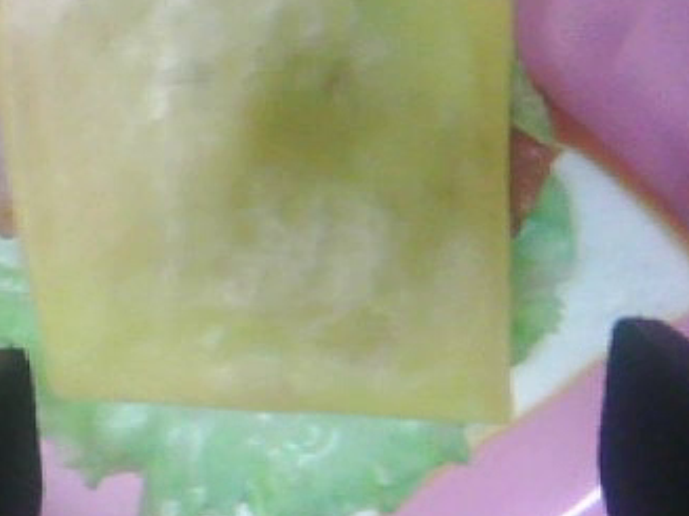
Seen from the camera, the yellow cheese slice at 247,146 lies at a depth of 15.7 cm.
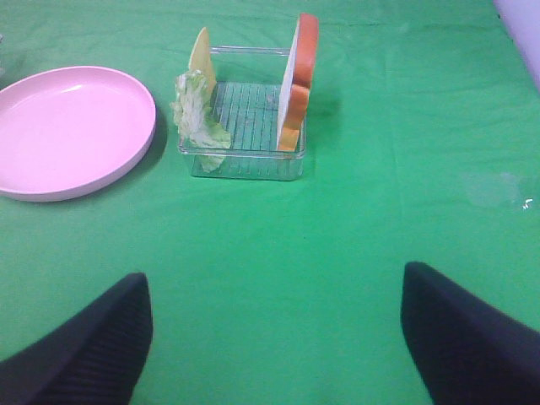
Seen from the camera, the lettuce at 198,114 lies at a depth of 48.0 cm.
